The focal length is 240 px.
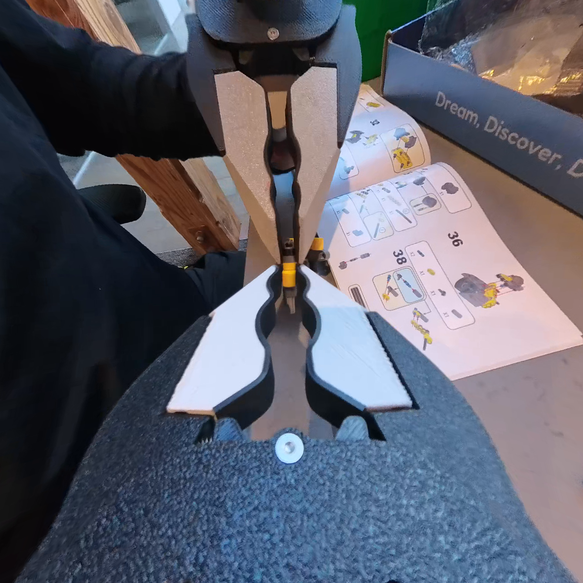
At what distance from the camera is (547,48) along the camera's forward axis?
7.02 inches

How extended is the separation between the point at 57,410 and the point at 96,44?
34.4 centimetres

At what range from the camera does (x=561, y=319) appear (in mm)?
156

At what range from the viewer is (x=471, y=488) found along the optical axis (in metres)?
0.049

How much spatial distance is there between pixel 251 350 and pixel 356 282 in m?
0.133

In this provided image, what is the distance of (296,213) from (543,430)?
0.591 feet

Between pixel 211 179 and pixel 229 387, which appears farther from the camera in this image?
pixel 211 179

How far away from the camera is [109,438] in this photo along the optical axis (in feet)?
0.186

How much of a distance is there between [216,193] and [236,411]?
41.38 inches

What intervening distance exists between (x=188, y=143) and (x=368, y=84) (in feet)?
0.829

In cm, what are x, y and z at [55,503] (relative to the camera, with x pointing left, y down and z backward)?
(15.5, 13.9, -16.0)

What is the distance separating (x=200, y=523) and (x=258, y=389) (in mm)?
30

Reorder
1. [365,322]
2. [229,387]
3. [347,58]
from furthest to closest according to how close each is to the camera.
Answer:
1. [347,58]
2. [365,322]
3. [229,387]

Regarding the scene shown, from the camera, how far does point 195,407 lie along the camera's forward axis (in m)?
0.063

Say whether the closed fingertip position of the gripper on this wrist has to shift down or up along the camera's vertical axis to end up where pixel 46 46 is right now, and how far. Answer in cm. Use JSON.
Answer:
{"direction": "up", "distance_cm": 21.4}

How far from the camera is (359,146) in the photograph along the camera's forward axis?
24.8 cm

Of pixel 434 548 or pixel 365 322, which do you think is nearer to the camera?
pixel 434 548

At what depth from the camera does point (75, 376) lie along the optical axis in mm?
171

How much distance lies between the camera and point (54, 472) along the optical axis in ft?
0.512

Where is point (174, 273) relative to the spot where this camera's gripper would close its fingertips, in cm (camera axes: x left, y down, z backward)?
(14.9, -0.9, -15.9)

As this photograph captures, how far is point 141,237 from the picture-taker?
1376 mm

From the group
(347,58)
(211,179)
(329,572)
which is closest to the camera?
(329,572)

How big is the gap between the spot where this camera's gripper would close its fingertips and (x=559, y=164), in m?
0.212

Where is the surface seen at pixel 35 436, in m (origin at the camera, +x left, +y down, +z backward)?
(0.159, 0.090, -0.152)

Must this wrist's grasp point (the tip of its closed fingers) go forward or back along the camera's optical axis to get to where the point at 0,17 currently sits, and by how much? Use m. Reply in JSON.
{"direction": "forward", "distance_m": 0.053}

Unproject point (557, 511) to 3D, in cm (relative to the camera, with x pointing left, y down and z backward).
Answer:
(-13.0, 10.7, -11.9)

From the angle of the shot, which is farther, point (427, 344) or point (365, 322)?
point (427, 344)
